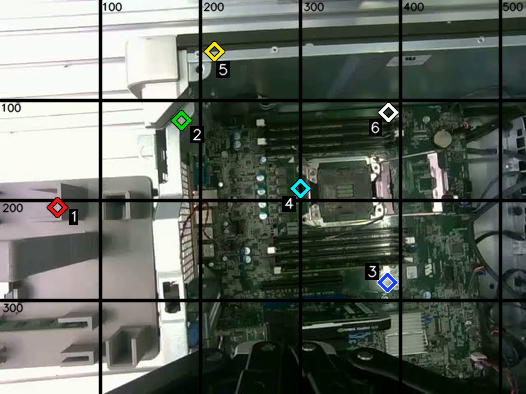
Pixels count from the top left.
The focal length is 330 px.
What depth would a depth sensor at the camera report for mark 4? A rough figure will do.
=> From where the picture was taken, mark 4 is about 36cm away.
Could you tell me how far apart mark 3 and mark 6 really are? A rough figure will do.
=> The real-world distance between mark 3 and mark 6 is approximately 19cm.
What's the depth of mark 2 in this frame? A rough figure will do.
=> From where the picture was taken, mark 2 is about 22cm away.
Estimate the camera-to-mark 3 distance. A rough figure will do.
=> In this image, the depth of mark 3 is roughly 36cm.
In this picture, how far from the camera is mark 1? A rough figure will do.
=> In camera coordinates, mark 1 has a depth of 33cm.
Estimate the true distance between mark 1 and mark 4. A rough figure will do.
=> Mark 1 and mark 4 are 25cm apart.
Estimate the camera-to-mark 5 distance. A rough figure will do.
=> Looking through the camera, mark 5 is about 21cm away.
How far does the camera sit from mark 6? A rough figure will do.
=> The distance between the lens and mark 6 is 36cm.
